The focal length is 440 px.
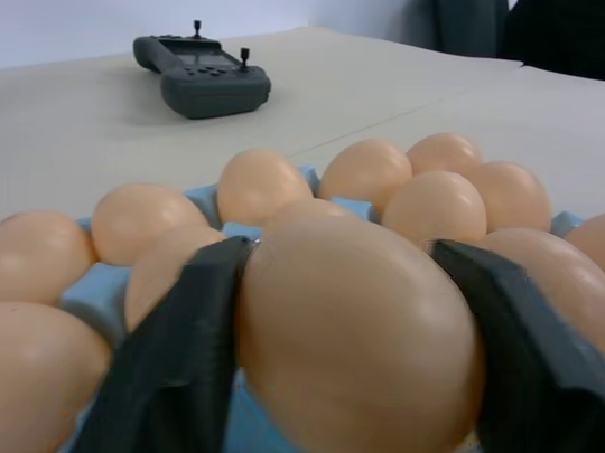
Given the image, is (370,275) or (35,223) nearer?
(370,275)

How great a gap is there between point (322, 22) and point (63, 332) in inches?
32.07

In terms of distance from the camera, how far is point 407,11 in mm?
943

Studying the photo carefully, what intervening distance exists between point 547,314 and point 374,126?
1.146ft

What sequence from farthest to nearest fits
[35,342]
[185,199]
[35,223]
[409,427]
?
[185,199] → [35,223] → [35,342] → [409,427]

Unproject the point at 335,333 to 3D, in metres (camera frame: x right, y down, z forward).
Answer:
(0.005, 0.017, 0.069)

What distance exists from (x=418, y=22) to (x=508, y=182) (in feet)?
2.973

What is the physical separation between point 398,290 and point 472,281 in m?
0.016

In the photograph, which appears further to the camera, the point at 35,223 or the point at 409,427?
the point at 35,223

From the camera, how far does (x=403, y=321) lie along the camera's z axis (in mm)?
67

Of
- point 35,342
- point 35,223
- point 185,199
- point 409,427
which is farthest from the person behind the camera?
point 185,199

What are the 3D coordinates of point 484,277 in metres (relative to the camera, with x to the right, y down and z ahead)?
(0.031, 0.009, 0.074)

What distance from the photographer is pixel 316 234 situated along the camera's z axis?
0.081 metres

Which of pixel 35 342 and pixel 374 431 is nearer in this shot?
pixel 374 431

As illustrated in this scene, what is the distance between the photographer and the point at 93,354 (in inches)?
4.95

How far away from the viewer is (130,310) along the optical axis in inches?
5.39

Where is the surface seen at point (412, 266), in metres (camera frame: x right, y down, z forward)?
(0.019, 0.007, 0.075)

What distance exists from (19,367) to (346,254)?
9.1 cm

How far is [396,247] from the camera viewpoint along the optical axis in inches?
3.06

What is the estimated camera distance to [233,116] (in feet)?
1.324

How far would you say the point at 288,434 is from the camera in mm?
73

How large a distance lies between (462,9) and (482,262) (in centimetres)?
110.9

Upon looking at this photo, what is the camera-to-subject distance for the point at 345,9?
0.839 metres
